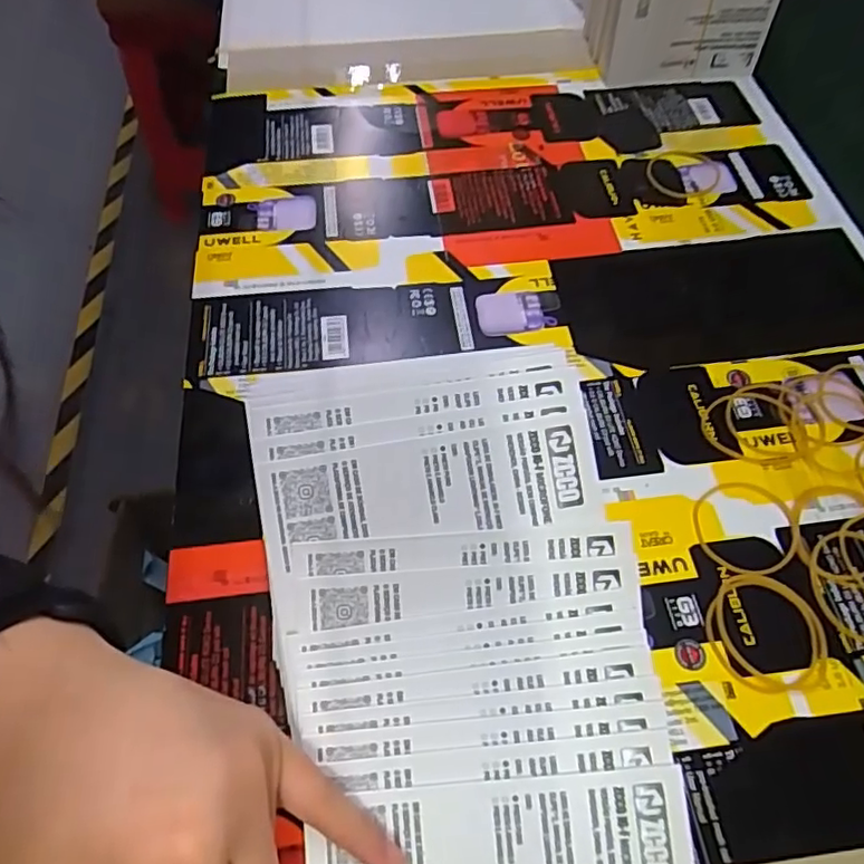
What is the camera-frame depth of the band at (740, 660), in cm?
27.3
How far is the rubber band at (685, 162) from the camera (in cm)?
43.3
